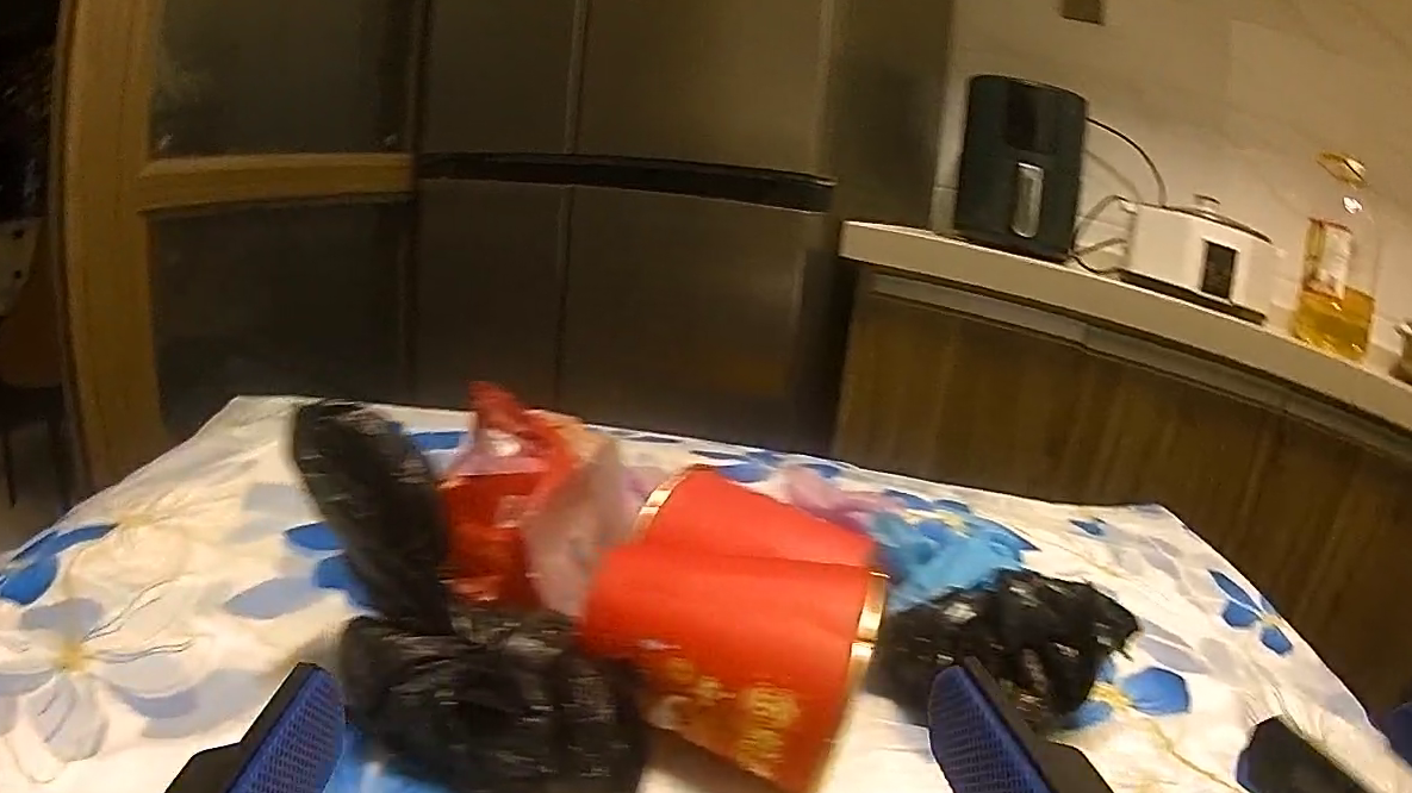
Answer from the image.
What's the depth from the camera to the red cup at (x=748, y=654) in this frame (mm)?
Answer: 204
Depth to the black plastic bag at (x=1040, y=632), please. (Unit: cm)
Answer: 22.8
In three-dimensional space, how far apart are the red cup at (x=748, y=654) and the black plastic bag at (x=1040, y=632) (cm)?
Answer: 11.4
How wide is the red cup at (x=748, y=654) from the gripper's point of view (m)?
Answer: 0.059
